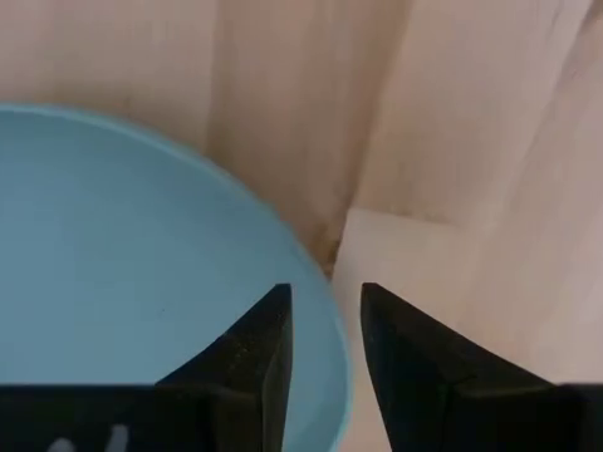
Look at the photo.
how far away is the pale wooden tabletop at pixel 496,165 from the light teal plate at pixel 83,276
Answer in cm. 13.5
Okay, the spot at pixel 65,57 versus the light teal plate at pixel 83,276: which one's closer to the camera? spot at pixel 65,57
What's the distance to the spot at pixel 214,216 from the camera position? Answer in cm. 12.0
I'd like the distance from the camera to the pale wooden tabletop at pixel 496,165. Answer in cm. 11.7
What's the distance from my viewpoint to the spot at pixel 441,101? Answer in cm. 11.0
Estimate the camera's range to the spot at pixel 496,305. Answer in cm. 13.8
